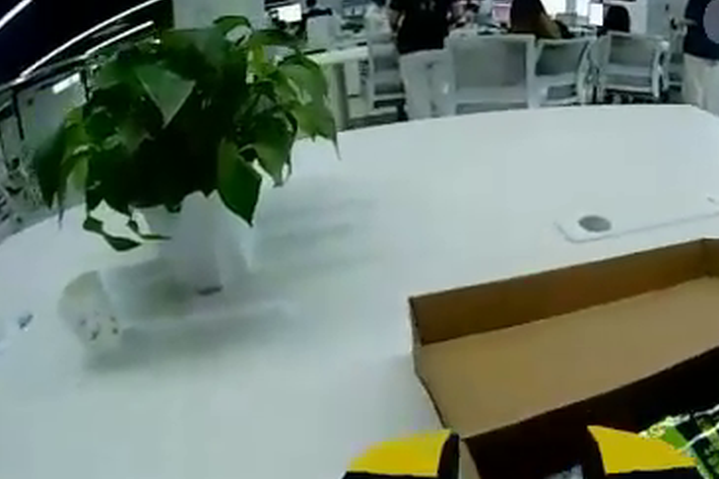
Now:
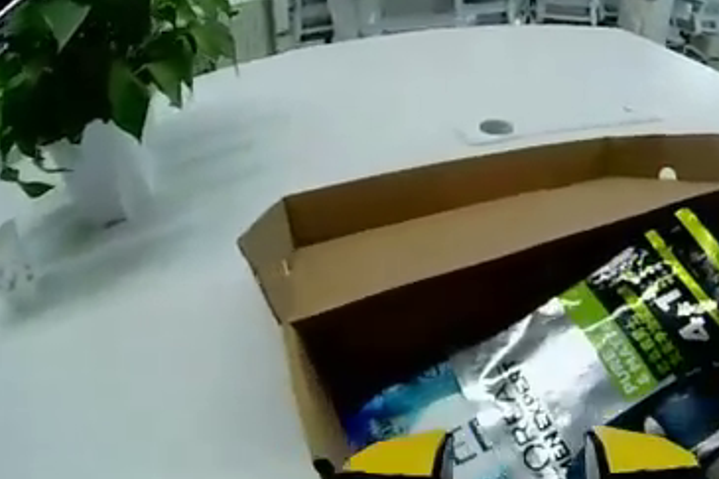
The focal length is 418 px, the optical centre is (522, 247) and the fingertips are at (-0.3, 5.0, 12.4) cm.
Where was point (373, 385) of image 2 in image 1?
out of view
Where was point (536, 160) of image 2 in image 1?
[644, 265]
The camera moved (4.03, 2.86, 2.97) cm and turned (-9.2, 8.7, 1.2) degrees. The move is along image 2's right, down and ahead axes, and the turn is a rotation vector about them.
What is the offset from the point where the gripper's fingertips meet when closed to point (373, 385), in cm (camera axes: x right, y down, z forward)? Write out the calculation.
In image 1: out of view, so can't triangulate
Estimated depth ≈ 18.4 cm
Right of the camera ≈ -7.2 cm
Down from the camera ≈ 6.6 cm
From the fingertips = (right, down, depth) − fingertips = (-7.2, 6.6, 18.4) − (-0.3, 5.0, 12.4) = (-6.9, 1.6, 6.0) cm
If I closed now, would that point be between the fingertips? no
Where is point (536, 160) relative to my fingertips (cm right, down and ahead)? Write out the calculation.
In image 1: (644, 265)
Lens distortion: small
Without the rotation = (644, 265) rotated by (9.2, -8.7, -1.2) degrees = (578, 196)
Disparity in x = 578 − 536 = 42 px
Pixels from centre = 578 − 522 = 56 px
Depth = (focal length × move right − pixels from centre × move ahead) ÷ disparity = (418 × 4.03 − 56 × 2.97) ÷ 42 = (1684.54 − 166.32) ÷ 42 = 1518.22 ÷ 42 = 36.1 cm
Right of the camera = (x − centre x) × depth ÷ focal length = (536 − 522) × 36.1 ÷ 418 = 1.2 cm
Down from the camera = (y − centre y) × depth ÷ focal length = (160 − 247) × 36.1 ÷ 418 = -7.5 cm
From the fingertips = (right, down, depth) − fingertips = (1.2, -7.5, 36.1) − (-0.3, 5.0, 12.4) = (1.5, -12.5, 23.7) cm
If I closed now, would that point be between the fingertips? no
